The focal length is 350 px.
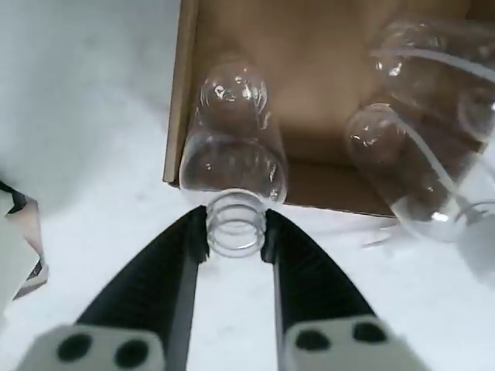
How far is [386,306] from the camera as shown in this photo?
287 mm

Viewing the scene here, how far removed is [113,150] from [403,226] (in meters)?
0.204

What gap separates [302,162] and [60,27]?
156 mm

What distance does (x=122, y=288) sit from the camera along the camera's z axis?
9.4cm

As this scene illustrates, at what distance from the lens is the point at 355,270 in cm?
26.8

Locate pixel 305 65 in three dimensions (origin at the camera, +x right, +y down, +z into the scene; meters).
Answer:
(0.036, -0.066, 0.201)

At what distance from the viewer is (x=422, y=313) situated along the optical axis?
294 millimetres

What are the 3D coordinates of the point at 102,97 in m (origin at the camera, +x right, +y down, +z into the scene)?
(-0.079, -0.047, 0.198)

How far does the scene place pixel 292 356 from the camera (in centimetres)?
7.3

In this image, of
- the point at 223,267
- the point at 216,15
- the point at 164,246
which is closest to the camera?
the point at 164,246

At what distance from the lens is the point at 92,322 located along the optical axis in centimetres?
8.2

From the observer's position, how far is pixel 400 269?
0.272m

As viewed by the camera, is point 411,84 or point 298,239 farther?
point 411,84

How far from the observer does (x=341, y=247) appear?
0.258 m

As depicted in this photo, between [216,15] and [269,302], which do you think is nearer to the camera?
[216,15]

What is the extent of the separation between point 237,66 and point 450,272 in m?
0.233

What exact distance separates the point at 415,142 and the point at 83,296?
25.0cm
